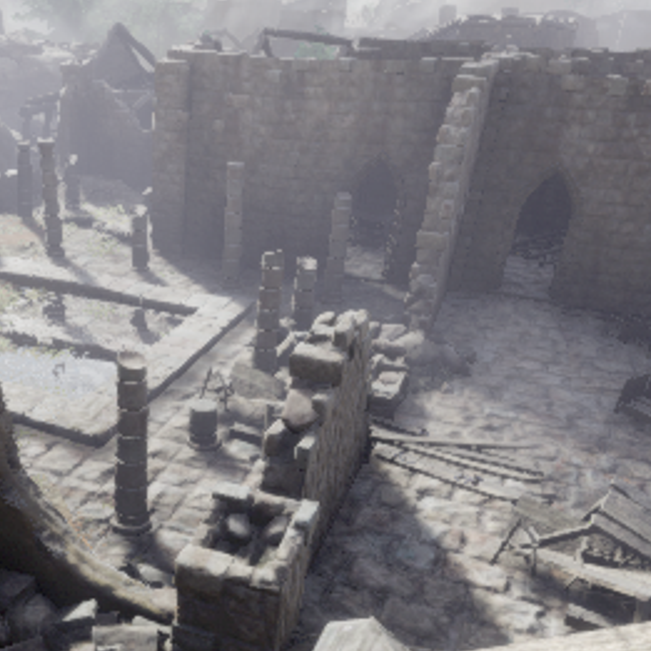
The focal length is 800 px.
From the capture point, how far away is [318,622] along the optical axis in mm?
12070

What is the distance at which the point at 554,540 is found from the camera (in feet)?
48.5

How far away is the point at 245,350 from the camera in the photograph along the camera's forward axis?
22066 mm

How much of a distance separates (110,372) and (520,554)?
1118cm

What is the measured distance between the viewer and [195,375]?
20164mm

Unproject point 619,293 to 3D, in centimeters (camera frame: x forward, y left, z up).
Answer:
(2723, -873, 76)

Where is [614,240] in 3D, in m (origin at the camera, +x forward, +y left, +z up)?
(26.80, -8.36, 2.30)

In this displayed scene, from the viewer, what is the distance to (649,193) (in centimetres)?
2614

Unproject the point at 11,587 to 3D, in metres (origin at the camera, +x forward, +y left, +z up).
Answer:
(10.42, 4.45, -3.71)

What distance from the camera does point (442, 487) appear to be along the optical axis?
16.4 meters

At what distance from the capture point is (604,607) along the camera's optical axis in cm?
1357

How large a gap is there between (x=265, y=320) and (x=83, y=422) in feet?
16.8

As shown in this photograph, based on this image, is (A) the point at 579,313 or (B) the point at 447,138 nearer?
(B) the point at 447,138

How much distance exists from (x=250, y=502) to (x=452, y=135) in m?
14.9

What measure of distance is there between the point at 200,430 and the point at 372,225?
1872 centimetres

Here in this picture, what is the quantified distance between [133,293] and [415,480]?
12.1 m

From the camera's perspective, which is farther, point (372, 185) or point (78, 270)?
point (372, 185)

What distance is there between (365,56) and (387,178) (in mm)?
5056

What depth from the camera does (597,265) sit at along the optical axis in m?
27.1

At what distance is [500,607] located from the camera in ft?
43.3

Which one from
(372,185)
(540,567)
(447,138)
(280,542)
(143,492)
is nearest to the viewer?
(280,542)

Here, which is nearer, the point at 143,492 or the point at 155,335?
the point at 143,492

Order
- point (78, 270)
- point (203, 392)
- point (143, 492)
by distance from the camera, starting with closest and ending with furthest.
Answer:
point (143, 492), point (203, 392), point (78, 270)
